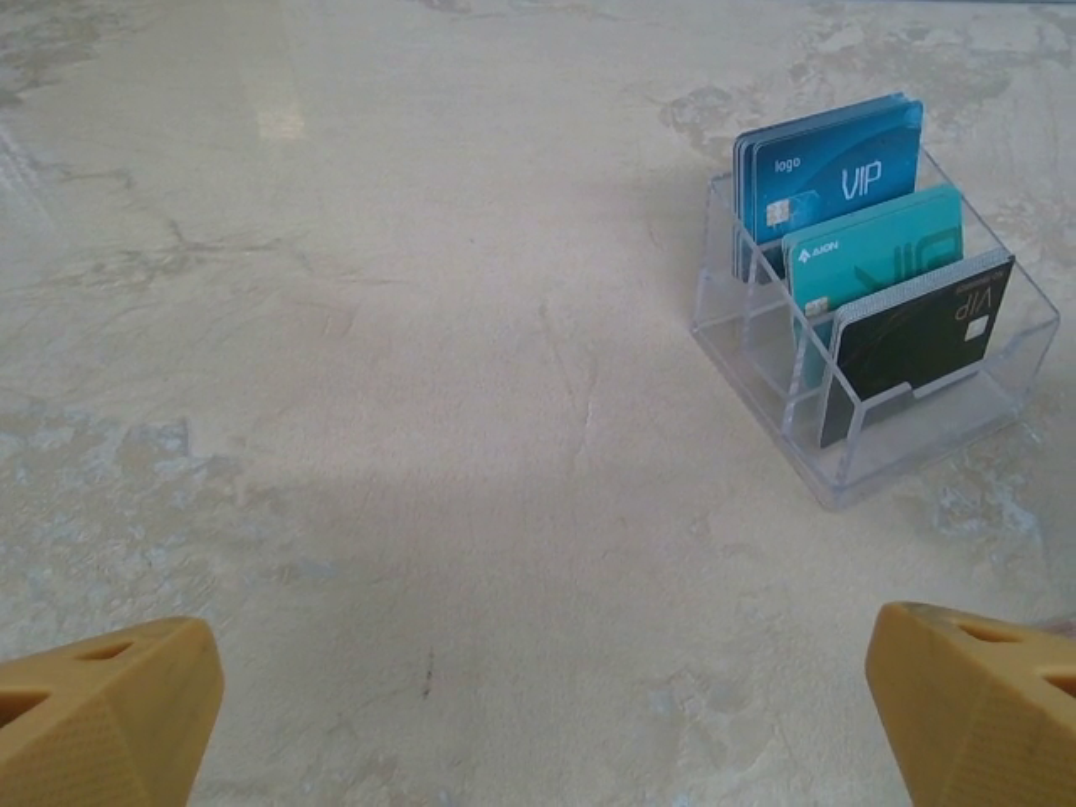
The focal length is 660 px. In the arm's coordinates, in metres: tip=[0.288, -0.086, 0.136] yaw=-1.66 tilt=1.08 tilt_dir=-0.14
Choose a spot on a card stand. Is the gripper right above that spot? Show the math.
Card stand: at (905, 427)
Where the gripper would land: (501, 756)
Offset right in the picture ≈ 0.158 m
Offset up in the picture ≈ 0.118 m
Picture right, in the arm's axes = (cos(yaw), sin(yaw)) = (cos(-1.66), sin(-1.66)) = (-0.089, -0.996)
Picture up, in the arm's axes = (-sin(yaw), cos(yaw)) = (0.996, -0.089)
Move = offset right * picture right + offset up * picture up = 0.158 * (-0.089, -0.996) + 0.118 * (0.996, -0.089) = (0.103, -0.168) m
Target = tip + move = (0.288, -0.086) + (0.103, -0.168) = (0.391, -0.254) m
Distance to move = sqrt(0.103^2 + (-0.168)^2) = 0.197 m
Lined up (within 0.02 m)? 0.197 >= 0.02, so no
